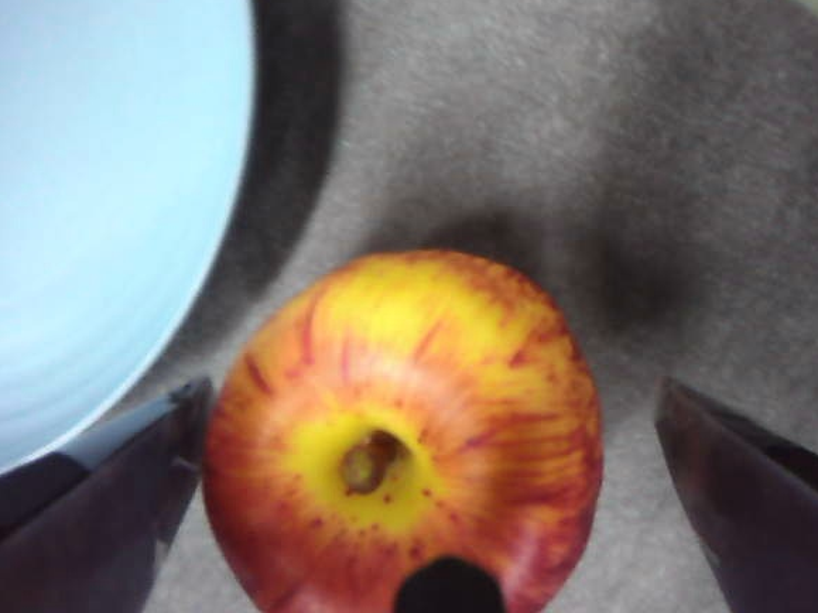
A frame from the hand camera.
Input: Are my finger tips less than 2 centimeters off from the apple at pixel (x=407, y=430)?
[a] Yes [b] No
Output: b
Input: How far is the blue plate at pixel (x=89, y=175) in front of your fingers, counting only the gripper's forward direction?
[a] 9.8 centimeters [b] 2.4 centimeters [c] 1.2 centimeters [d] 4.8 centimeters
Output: d
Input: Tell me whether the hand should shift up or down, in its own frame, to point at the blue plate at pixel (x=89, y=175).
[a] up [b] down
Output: a
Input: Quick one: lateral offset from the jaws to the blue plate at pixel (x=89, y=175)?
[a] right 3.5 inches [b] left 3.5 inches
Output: b
